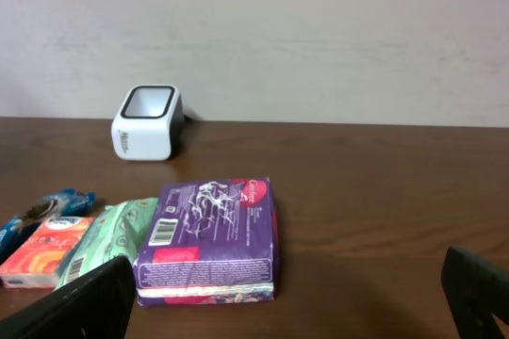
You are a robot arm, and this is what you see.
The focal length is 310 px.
Question: Say which of the purple pack near x=205, y=263 and the orange Kleenex tissue pack near x=32, y=269 is closer to the gripper's fingertips. Tell me briefly.
Answer: Go with the purple pack.

